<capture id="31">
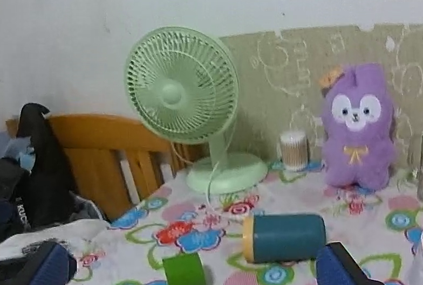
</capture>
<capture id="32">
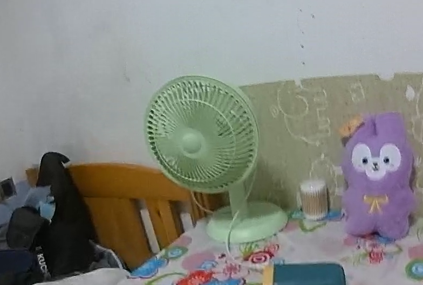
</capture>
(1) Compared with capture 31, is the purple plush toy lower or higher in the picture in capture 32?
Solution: Lower
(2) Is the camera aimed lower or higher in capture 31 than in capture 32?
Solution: Lower
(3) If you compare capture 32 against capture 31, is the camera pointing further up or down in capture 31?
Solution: Down
